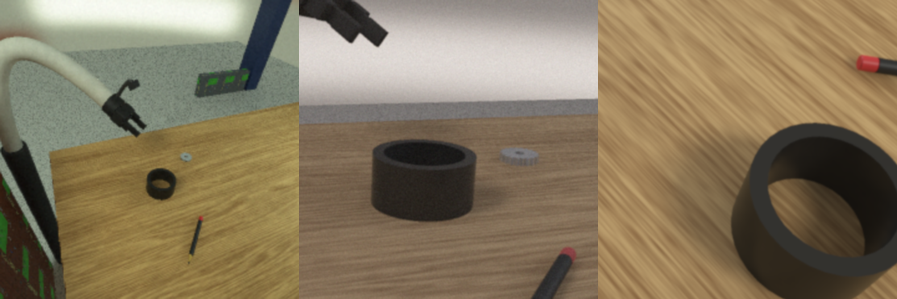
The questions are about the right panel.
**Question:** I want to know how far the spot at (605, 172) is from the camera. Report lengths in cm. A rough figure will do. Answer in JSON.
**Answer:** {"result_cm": 31}

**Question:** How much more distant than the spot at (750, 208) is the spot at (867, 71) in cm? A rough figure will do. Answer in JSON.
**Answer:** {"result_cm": 14}

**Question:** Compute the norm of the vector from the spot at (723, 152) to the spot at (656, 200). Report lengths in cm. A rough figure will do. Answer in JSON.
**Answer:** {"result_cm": 6}

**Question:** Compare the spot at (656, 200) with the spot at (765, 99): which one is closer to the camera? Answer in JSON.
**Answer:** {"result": "spot at (656, 200)"}

